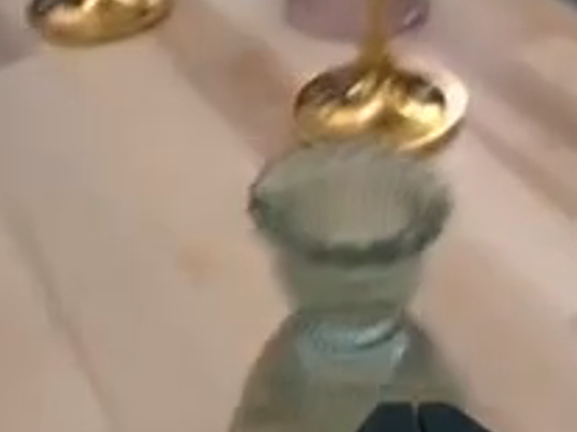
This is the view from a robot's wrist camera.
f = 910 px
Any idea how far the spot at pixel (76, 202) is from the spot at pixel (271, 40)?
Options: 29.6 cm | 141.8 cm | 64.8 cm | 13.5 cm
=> 13.5 cm
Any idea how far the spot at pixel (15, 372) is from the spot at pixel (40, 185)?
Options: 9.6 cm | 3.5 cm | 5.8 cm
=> 9.6 cm
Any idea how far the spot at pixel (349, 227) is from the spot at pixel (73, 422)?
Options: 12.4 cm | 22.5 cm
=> 12.4 cm
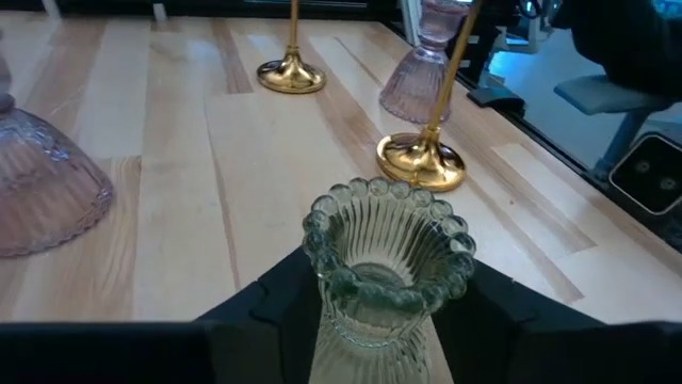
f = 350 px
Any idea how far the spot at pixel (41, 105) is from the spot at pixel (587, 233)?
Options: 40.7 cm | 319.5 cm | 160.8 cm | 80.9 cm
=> 40.7 cm
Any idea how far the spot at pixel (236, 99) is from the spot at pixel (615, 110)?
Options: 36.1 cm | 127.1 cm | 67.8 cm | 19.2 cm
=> 67.8 cm
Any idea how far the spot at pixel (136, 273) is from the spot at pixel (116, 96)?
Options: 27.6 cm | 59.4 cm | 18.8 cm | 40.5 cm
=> 18.8 cm
